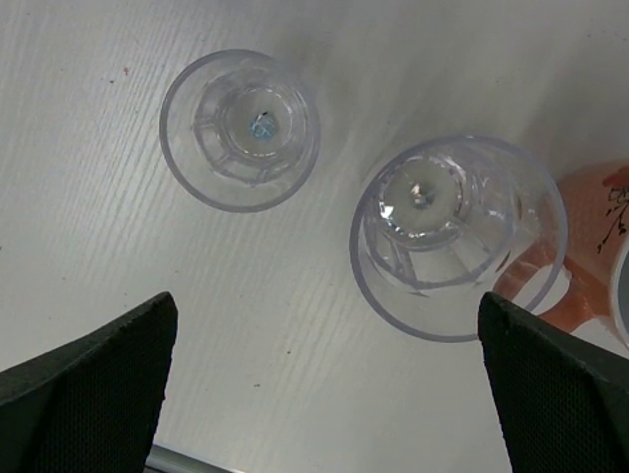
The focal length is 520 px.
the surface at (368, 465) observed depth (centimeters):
33.2
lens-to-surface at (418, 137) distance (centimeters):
27.2
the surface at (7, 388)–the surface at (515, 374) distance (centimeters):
10.1
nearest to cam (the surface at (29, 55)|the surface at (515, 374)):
surface at (515, 374)
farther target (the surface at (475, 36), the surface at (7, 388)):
surface at (475, 36)
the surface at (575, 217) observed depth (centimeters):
22.0
